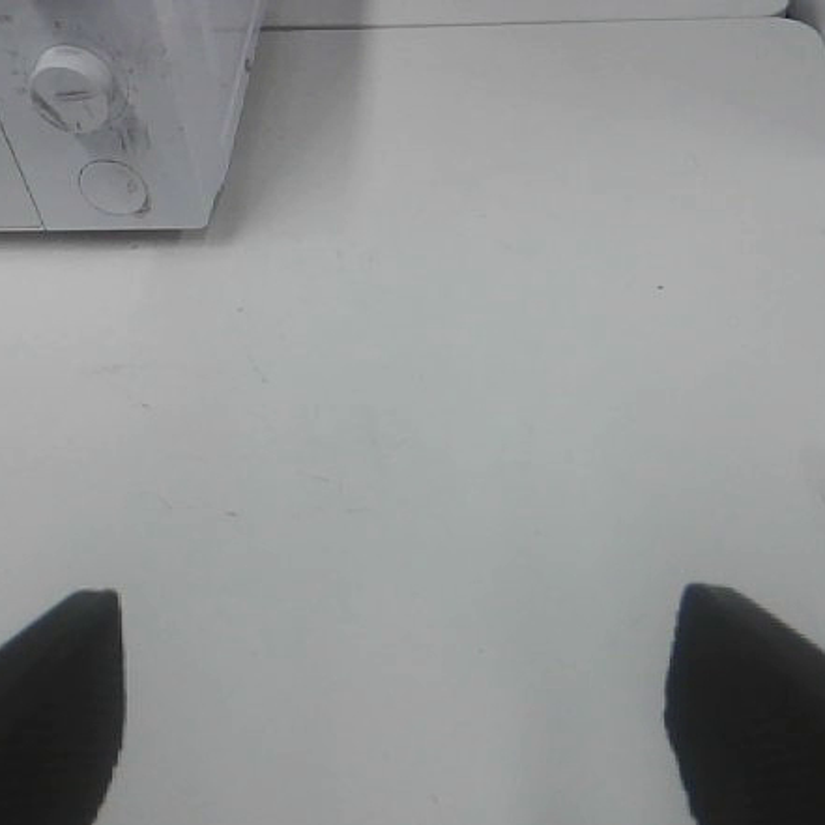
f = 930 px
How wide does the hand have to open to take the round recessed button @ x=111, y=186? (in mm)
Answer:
36
